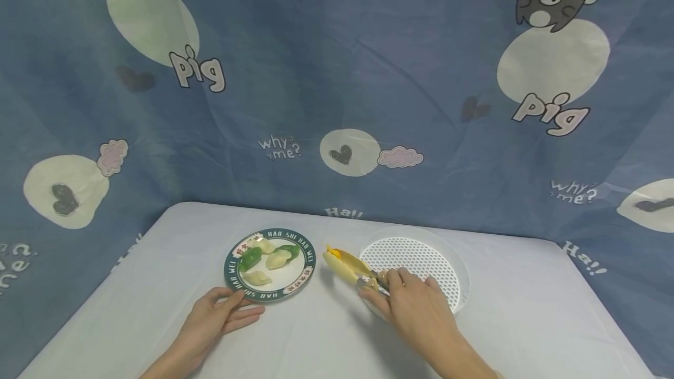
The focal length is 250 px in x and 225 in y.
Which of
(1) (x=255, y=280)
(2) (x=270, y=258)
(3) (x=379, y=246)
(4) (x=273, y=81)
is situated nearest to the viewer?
(4) (x=273, y=81)

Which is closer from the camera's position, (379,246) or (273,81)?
(273,81)

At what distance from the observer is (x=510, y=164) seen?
0.525 meters

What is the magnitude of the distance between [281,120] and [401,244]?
1.321 ft

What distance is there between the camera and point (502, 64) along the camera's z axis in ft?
1.347

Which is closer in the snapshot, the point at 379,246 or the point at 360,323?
the point at 360,323

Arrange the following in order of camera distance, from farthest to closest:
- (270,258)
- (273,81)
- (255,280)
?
(270,258) → (255,280) → (273,81)

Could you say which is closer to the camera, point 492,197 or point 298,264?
point 298,264

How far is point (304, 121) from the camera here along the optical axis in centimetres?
48.3

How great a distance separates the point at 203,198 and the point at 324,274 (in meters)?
0.401

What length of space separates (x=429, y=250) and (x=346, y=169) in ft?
0.939

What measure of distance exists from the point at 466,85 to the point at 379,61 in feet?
0.527

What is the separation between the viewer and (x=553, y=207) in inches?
21.50

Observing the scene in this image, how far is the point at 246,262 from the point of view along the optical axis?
508 mm

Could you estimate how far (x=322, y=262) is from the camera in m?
0.540

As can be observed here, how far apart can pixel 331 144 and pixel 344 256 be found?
24.7cm

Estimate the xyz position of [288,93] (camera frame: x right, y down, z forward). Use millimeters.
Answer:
(-100, -186, 443)

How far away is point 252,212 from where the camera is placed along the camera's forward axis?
0.654m

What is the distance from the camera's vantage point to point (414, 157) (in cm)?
52.2

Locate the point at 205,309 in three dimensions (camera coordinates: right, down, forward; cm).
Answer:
(-22.2, 21.1, 40.3)

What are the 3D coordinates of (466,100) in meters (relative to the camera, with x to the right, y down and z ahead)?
(0.217, -0.175, 0.456)

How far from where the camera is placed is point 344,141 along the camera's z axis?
50.3 cm

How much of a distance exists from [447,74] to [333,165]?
0.280 metres
